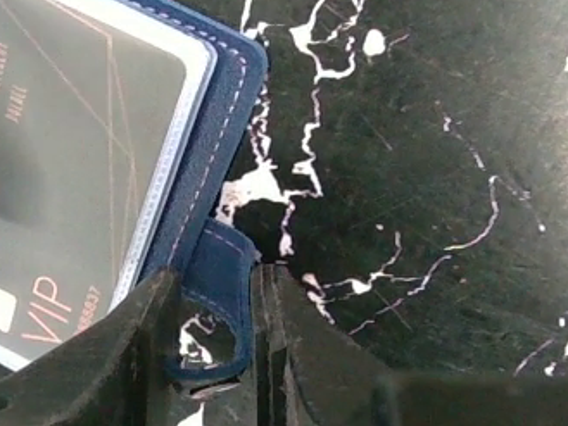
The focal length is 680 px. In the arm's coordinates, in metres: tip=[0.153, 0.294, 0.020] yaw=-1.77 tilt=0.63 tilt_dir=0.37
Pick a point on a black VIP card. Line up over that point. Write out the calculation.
Black VIP card: pixel (49, 104)
Going straight down, the gripper lands at: (214, 277)
Error right in the picture ≈ -0.031 m
Error up in the picture ≈ 0.038 m
Picture right, in the arm's axes = (cos(yaw), sin(yaw)) = (cos(-1.77), sin(-1.77)) = (-0.198, -0.980)
Picture up, in the arm's axes = (-sin(yaw), cos(yaw)) = (0.980, -0.198)
Move = error right × picture right + error up × picture up = -0.031 × (-0.198, -0.980) + 0.038 × (0.980, -0.198) = (0.043, 0.023) m
New position = tip + move = (0.153, 0.294) + (0.043, 0.023) = (0.196, 0.317) m
Distance to move = √(0.043² + 0.023²) = 0.049 m
Lined up to begin with (within 0.02 m)? 0.049 ≥ 0.02, so no
